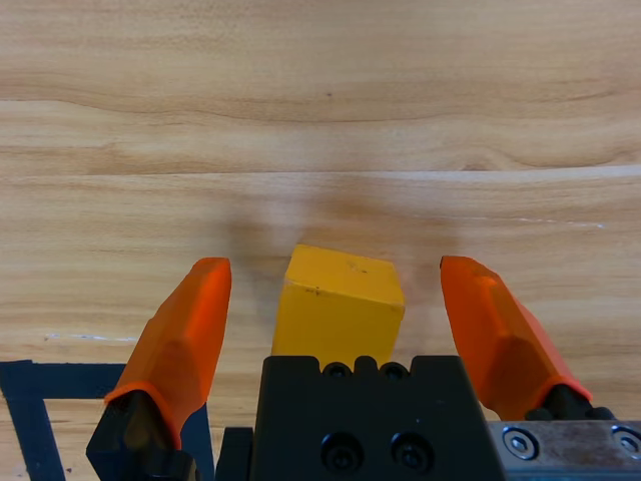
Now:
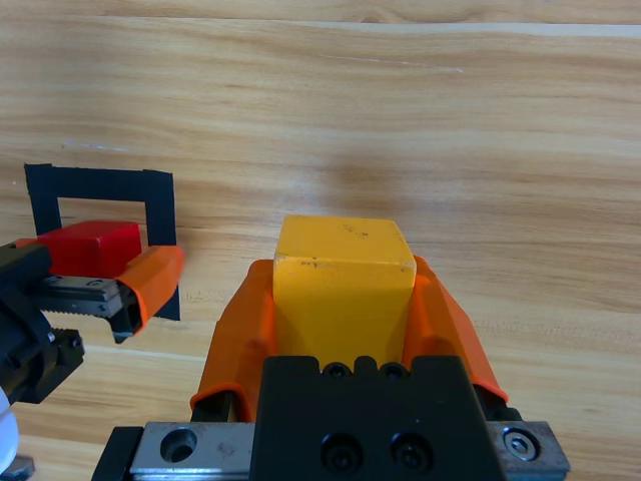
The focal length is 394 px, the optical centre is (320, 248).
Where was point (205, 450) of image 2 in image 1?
moved
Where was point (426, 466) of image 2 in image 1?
on the gripper
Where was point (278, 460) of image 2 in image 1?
on the gripper
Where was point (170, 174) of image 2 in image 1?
hidden
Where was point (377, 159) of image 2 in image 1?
hidden
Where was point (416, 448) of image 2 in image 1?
on the gripper
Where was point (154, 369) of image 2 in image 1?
out of view
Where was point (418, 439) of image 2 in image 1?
on the gripper
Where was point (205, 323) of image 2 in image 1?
out of view
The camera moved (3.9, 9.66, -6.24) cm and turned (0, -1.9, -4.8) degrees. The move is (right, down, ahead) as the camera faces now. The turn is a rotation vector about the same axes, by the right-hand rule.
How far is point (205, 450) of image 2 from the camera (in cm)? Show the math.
Same point in image 1: it moved, so can't triangulate
Estimated depth ≈ 7.4 cm
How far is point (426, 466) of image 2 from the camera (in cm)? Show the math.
Same point in image 1: it moves with the camera, so can't triangulate
Estimated depth ≈ 6.5 cm
